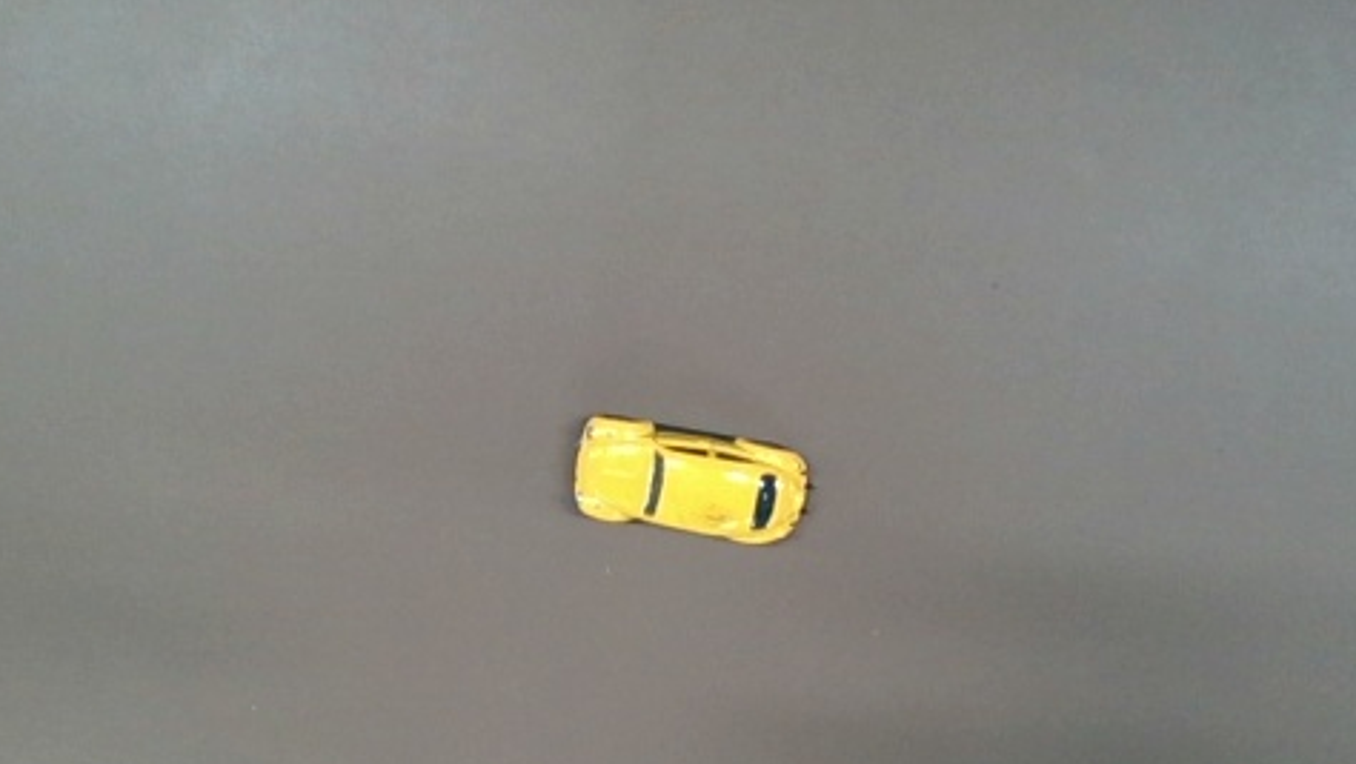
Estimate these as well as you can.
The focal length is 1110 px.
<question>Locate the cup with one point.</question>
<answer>I don't see the cup anywhere in the frame.</answer>
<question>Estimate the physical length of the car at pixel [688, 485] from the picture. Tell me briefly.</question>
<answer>around 10.8 centimeters</answer>
